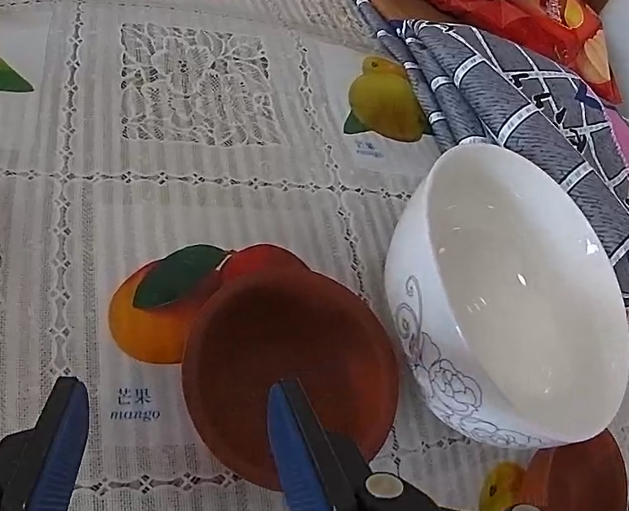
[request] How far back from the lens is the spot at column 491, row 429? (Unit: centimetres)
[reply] approx. 15.4 cm
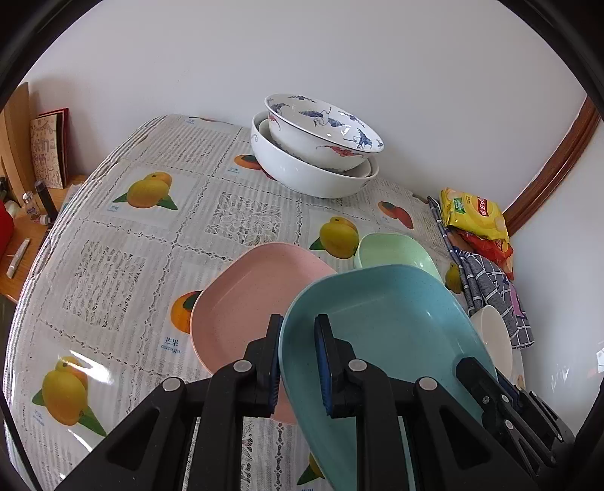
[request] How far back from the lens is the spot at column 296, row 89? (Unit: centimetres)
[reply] approx. 32.9 cm
